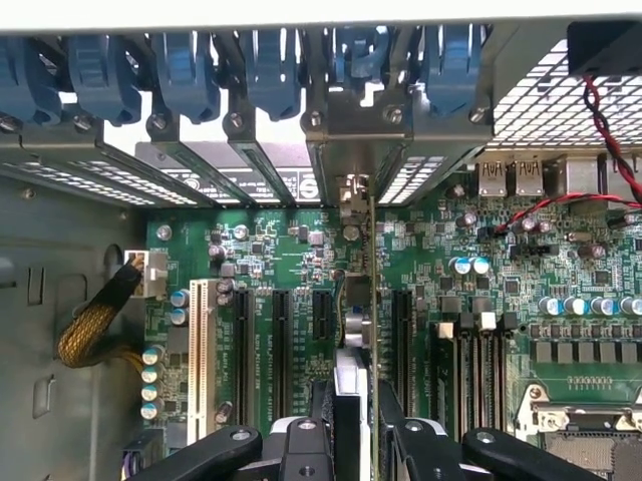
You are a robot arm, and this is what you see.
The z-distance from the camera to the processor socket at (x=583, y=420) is 7.7 inches.
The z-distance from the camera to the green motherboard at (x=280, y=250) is 8.3 inches.
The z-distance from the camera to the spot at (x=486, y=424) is 7.8 inches.
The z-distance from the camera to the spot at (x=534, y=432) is 7.8 inches.
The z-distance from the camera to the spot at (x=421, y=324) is 8.1 inches.
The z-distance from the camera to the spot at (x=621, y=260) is 8.0 inches.
